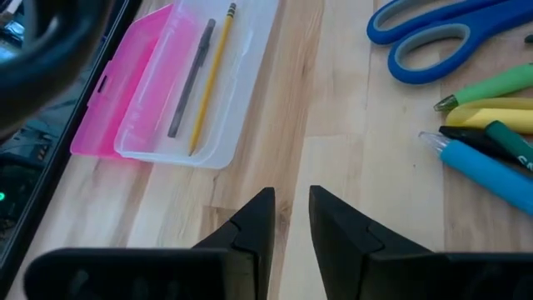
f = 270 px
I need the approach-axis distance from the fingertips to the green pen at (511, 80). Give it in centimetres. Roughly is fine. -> approx. 4cm
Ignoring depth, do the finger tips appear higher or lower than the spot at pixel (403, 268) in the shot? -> higher
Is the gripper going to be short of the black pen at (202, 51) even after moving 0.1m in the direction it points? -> yep
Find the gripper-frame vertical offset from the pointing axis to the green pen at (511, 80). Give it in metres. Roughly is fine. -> 0.04m up
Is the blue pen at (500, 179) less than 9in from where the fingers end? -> yep
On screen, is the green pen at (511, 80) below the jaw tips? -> nope
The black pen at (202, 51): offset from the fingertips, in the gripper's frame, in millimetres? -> 87mm to the left; 60mm up; 235mm forward
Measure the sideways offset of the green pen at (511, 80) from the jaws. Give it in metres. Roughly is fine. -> 0.11m to the right
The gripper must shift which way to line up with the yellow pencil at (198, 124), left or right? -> left
